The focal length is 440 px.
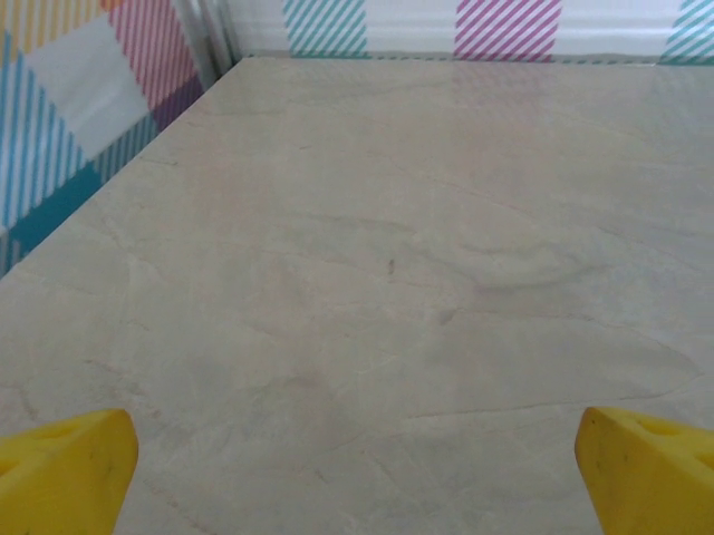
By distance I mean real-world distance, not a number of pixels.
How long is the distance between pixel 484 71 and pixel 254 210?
0.793 feet

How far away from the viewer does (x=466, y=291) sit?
212 millimetres

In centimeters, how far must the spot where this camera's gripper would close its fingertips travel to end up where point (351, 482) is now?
7.8

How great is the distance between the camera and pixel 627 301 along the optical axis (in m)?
0.198

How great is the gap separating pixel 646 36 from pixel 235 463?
44.3 centimetres

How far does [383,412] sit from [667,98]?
31.5 cm

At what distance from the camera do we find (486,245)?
0.232 meters

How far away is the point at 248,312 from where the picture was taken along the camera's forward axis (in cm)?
21.8

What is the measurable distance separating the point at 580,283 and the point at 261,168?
0.212m

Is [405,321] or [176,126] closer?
[405,321]

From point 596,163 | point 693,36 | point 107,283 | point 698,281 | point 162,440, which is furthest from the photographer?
point 693,36

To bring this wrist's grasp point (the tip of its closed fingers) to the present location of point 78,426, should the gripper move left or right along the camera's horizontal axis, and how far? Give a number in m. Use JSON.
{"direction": "left", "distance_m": 0.052}

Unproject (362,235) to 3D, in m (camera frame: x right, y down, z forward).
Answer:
(0.006, -0.019, 0.248)

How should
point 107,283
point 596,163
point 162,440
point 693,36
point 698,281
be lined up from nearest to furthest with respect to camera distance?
point 162,440 → point 698,281 → point 107,283 → point 596,163 → point 693,36

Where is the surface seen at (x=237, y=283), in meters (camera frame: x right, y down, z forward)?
(-0.060, 0.008, 0.232)

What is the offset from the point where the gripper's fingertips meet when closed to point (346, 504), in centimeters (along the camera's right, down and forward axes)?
(-0.2, 4.8, 6.1)

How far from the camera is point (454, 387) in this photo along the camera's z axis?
0.179m

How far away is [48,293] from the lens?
0.796 feet

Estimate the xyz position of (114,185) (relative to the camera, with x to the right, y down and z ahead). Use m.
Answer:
(-0.170, -0.060, 0.313)

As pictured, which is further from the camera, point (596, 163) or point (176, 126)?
point (176, 126)

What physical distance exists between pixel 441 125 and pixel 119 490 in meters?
0.298

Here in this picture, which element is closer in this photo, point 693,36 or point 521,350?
point 521,350

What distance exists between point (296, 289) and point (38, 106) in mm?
258

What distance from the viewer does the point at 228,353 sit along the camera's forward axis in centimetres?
20.3

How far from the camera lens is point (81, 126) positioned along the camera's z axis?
1.165 ft

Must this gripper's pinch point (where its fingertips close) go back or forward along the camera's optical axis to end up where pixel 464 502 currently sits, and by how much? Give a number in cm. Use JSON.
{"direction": "forward", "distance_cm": 5.7}

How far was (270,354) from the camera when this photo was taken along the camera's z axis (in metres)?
0.200
